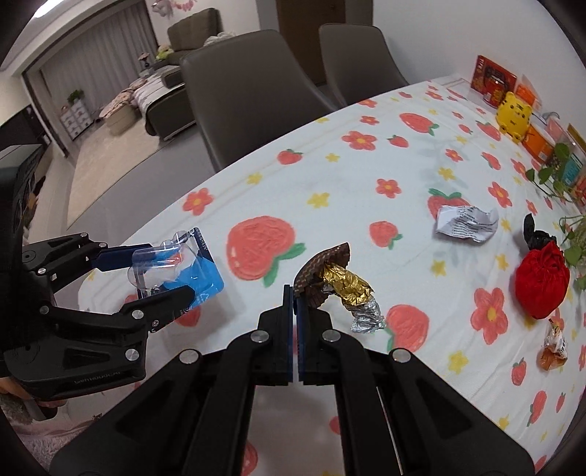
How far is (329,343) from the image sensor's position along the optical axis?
0.249 feet

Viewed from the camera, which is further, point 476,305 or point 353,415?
point 476,305

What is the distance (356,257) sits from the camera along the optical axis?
8.49 inches

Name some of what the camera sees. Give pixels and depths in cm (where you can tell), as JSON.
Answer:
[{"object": "small orange candy wrapper", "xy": [555, 348]}, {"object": "strawberry tablecloth", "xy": [330, 183], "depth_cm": 26.9}, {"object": "crumpled white paper", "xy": [465, 223], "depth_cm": 20.0}, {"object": "yellow tiger toy", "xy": [515, 115]}]

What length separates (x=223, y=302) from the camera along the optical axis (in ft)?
0.665

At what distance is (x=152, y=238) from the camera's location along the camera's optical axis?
0.250 m

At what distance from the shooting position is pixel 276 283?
20.9cm

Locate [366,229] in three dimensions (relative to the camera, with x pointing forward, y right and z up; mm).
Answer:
(231, 79, 7)

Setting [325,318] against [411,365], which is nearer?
[411,365]

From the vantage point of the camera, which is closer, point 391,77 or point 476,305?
point 476,305

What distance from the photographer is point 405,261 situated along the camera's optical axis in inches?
8.18

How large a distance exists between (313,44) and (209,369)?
251.1 centimetres

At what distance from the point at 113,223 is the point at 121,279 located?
1534 mm

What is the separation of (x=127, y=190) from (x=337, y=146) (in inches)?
71.84

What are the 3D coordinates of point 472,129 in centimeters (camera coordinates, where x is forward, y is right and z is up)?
(33.9, 40.0, 23.7)

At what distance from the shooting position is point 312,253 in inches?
8.74

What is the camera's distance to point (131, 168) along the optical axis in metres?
1.600

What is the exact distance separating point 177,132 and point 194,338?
2106 millimetres
